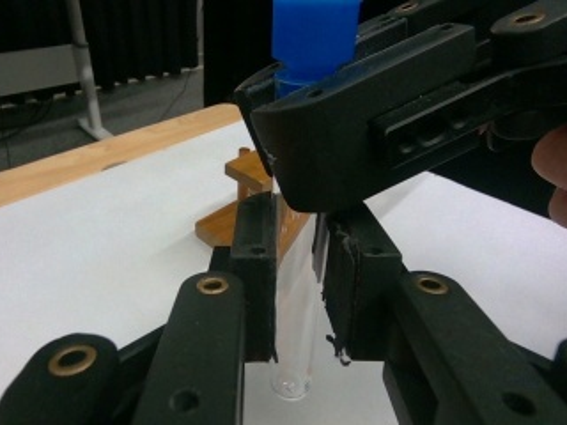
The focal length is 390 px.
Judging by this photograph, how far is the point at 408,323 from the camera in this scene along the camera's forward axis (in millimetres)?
68

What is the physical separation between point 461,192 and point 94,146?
0.441 m

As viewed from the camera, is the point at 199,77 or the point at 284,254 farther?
the point at 199,77

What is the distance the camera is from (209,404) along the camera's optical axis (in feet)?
0.156

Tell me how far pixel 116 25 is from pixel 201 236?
2.172 metres

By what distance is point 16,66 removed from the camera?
1400 millimetres

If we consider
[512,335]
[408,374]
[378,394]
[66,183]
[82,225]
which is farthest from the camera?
[66,183]

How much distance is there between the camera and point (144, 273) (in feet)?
0.941

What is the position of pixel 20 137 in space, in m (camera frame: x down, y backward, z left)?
(-0.337, -1.643, 1.174)

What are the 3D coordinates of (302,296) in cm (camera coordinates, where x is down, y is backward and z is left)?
(2.0, -9.3, -0.4)

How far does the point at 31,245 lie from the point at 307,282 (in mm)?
291

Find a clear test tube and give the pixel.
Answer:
[295,342]

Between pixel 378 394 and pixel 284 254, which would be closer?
pixel 284 254

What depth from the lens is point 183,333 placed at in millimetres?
59

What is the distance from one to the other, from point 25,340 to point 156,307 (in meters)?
0.081

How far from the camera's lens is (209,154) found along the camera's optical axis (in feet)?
1.458

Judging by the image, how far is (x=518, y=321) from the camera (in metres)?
0.294

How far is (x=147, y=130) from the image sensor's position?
1.705 feet
